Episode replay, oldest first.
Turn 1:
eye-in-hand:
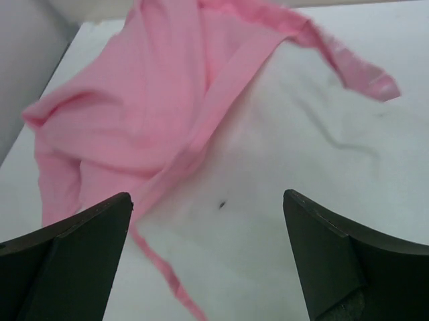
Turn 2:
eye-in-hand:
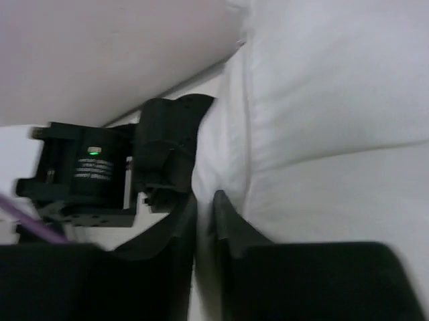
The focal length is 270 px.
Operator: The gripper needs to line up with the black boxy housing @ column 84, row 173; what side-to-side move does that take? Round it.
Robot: left by 9cm
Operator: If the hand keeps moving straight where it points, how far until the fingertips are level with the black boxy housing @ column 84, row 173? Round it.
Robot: approx. 4cm
